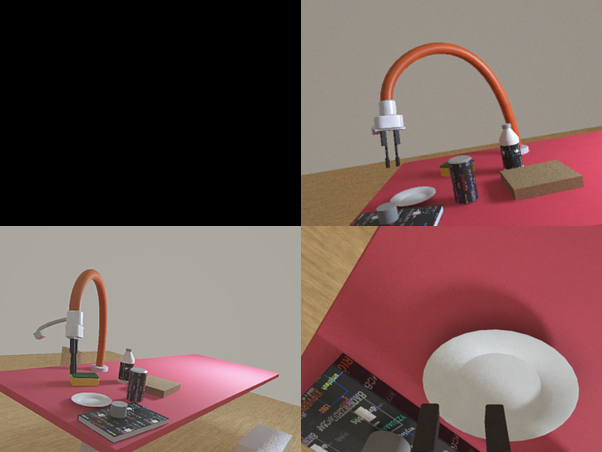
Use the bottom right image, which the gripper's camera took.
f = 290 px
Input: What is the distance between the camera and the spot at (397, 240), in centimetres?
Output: Maybe 21.4 cm.
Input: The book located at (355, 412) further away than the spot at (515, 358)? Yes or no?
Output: yes
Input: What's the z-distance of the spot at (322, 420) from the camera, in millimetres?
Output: Looks like 339 mm.
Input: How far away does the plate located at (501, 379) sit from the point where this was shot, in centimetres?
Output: It's roughly 26.6 cm from the lens.
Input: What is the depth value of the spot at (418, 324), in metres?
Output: I'd estimate 0.254 m.
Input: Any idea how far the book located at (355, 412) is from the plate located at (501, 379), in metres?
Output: Around 0.162 m.
